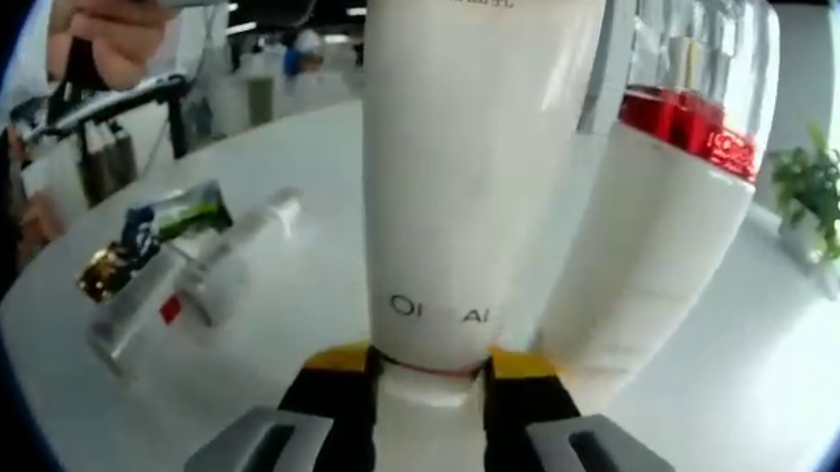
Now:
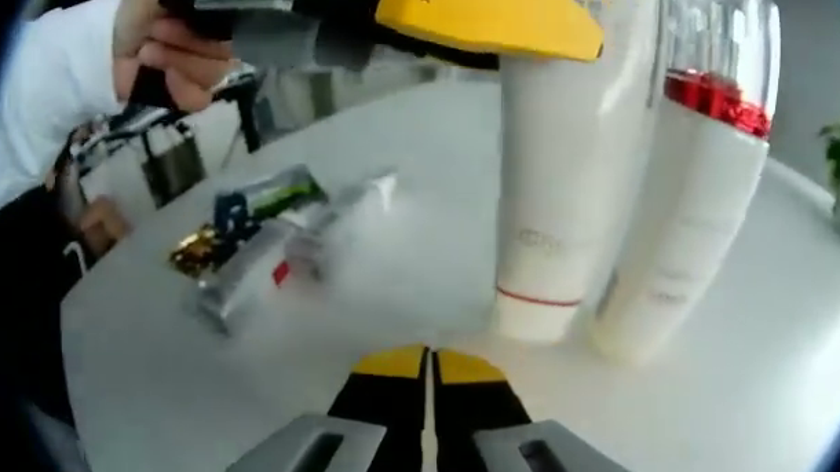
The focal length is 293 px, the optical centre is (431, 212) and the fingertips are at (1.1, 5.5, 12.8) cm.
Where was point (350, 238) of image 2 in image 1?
[243, 276]
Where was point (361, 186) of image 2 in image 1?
[261, 213]
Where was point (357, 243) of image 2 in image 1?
[251, 281]
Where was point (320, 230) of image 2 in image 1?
[208, 265]
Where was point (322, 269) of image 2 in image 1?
[211, 310]
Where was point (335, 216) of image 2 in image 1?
[227, 249]
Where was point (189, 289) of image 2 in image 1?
[91, 316]
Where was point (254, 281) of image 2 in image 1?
[144, 318]
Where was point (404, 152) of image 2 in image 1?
[313, 175]
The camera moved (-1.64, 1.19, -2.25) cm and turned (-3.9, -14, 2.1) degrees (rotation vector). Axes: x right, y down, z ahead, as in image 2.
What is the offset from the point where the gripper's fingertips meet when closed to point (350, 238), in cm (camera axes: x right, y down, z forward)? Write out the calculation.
Match in image 1: (243, 276)
Lens distortion: too large to triangulate
Depth ≈ 18.7 cm
Right of the camera ≈ -5.4 cm
Down from the camera ≈ 1.8 cm
Offset = (right, down, depth) - fingertips = (-5.4, 1.8, 18.7) - (1.1, 5.5, 12.8) = (-6.5, -3.7, 5.9) cm
If I closed now, would that point be between the fingertips? no
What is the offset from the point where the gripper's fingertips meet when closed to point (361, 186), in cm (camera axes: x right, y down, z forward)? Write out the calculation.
Match in image 1: (261, 213)
Lens distortion: too large to triangulate
Depth ≈ 22.1 cm
Right of the camera = (x - centre x) · depth / focal length = (361 - 431) · 22.1 / 293 = -5.3 cm
Down from the camera = (y - centre y) · depth / focal length = (186 - 212) · 22.1 / 293 = -2.0 cm
Offset = (right, down, depth) - fingertips = (-5.3, -2.0, 22.1) - (1.1, 5.5, 12.8) = (-6.4, -7.5, 9.3) cm
If I closed now, would that point be between the fingertips? no
